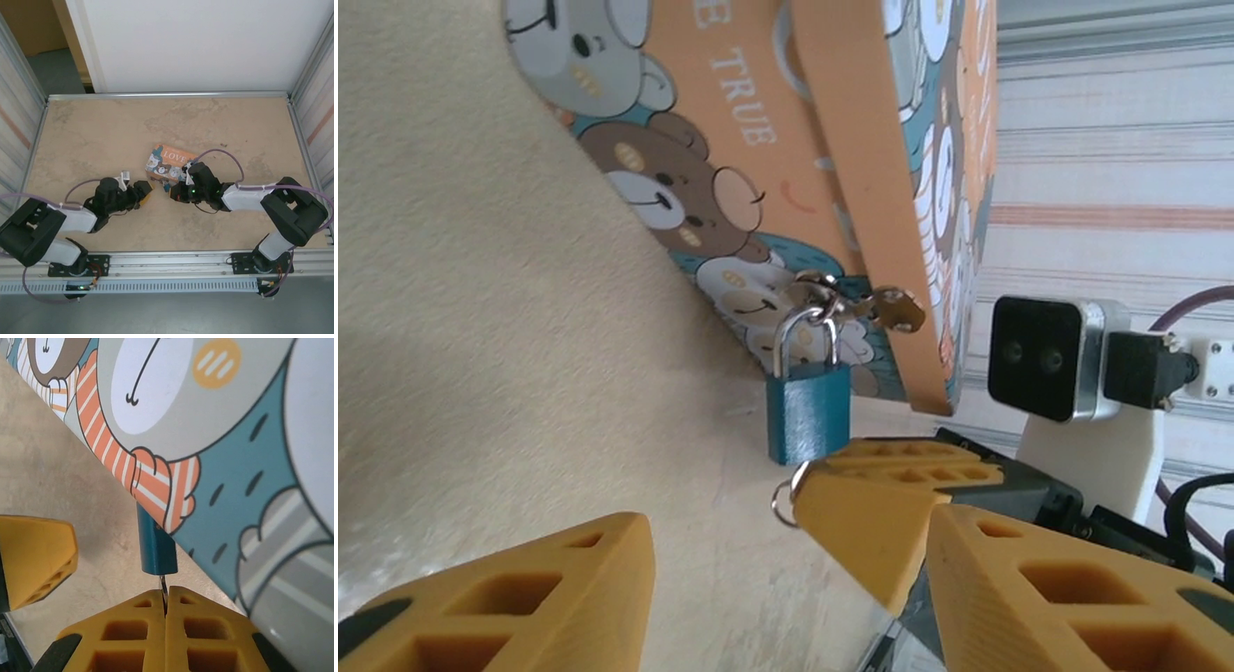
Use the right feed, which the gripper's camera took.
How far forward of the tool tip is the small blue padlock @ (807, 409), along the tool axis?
5.1 cm
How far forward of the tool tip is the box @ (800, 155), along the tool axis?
3.9 cm
